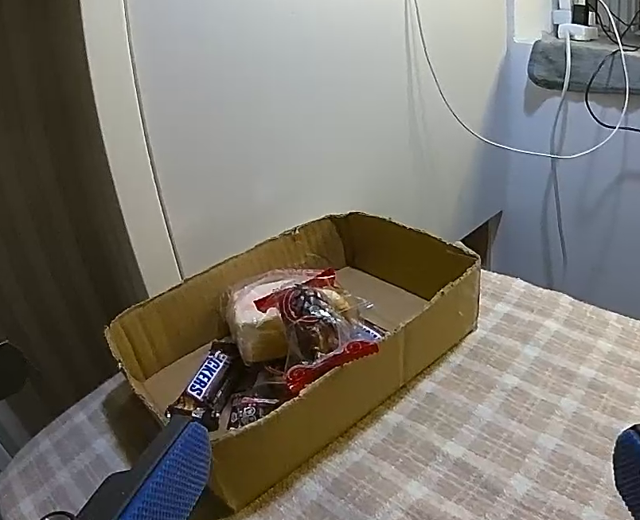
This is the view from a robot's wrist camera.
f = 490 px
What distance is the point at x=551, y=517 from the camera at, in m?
about 0.225 meters

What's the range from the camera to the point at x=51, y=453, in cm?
about 31.7 centimeters

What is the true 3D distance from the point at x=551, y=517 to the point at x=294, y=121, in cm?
about 41.5 centimeters

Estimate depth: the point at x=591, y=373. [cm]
about 31.4 centimeters

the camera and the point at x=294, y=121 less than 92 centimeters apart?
yep

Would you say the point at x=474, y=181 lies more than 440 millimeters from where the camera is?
yep

